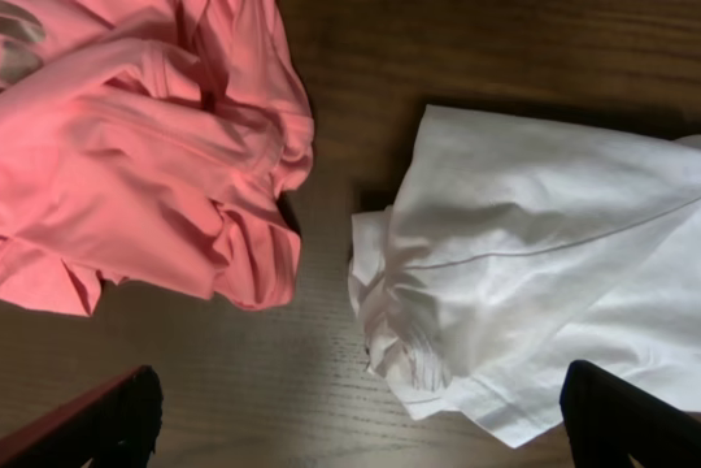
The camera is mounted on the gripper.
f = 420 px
How far apart sideways are the gripper tips and the white fabric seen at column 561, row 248, and in what direction?
A) 4.2 in right
B) 4.2 in left
A
How should the jaws travel relative to themselves to get to the pink shirt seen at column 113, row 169?
A) 4.5 in right, then 0.5 in up, then 4.9 in forward
B) 4.5 in left, then 0.5 in up, then 4.9 in forward
B
Along the gripper's pointing direction, would the white fabric lie beyond a 2.9 in advance?
A) No
B) Yes
B
